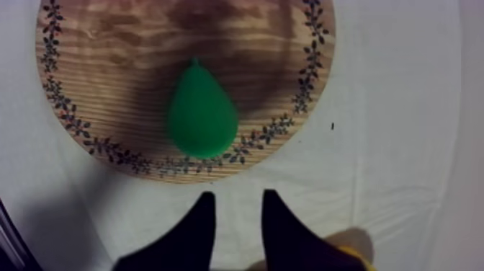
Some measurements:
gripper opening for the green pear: 6.6 centimeters.
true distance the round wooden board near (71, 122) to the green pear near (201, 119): 14.0 centimeters.
